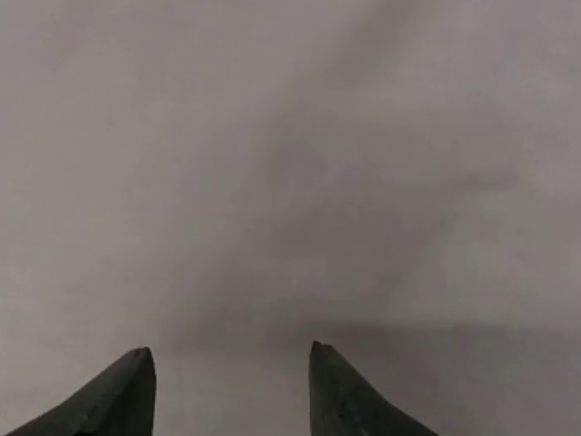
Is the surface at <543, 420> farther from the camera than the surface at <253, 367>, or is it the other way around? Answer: The surface at <253, 367>.
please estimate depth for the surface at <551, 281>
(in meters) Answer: 0.173 m.
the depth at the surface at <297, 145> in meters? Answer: 0.193 m.
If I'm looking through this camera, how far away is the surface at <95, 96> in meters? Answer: 0.213 m.
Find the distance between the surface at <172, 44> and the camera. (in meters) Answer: 0.203 m.
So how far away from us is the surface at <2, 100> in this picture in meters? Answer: 0.226 m.
